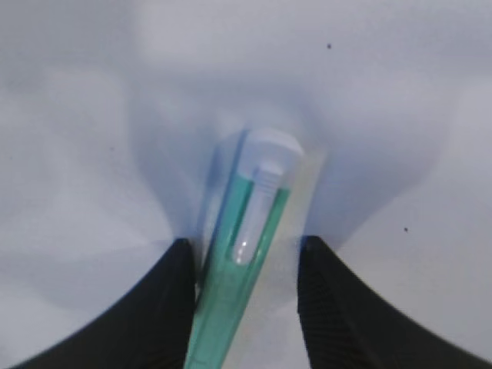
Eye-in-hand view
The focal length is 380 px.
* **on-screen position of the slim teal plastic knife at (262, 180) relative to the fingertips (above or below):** Above.
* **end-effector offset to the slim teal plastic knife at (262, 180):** 0.4cm right, 3.2cm up, 1.5cm back.
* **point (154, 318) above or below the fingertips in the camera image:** Below.
